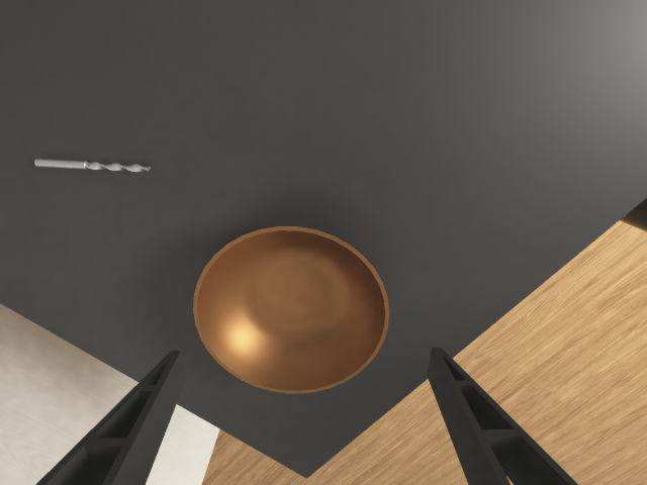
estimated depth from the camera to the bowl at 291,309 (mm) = 304
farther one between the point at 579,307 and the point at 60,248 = point at 579,307
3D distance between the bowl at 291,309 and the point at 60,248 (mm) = 194
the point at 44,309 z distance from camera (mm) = 312
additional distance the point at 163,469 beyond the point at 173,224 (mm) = 343
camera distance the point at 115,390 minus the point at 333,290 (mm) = 374
